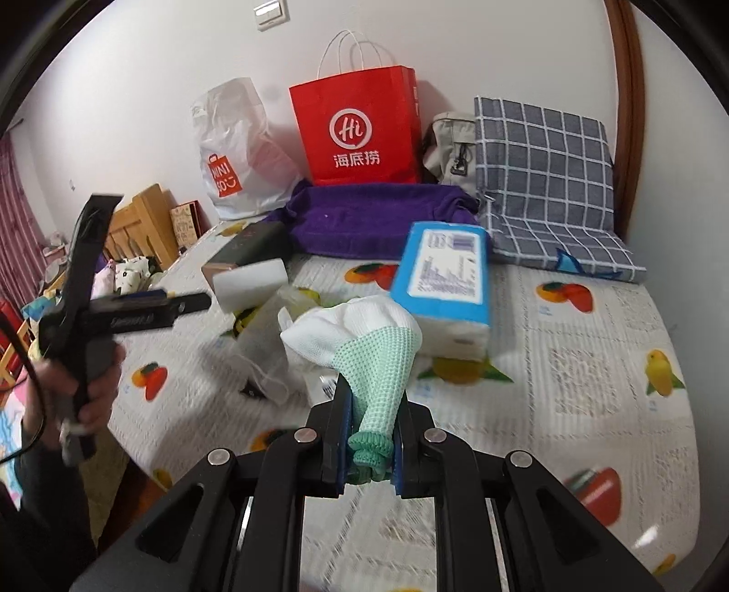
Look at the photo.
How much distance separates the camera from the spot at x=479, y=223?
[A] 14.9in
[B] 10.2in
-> A
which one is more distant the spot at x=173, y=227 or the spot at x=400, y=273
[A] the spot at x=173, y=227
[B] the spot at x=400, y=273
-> A
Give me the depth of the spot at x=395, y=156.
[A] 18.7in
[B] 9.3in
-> A
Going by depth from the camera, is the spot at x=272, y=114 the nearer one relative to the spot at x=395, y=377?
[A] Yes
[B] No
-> B
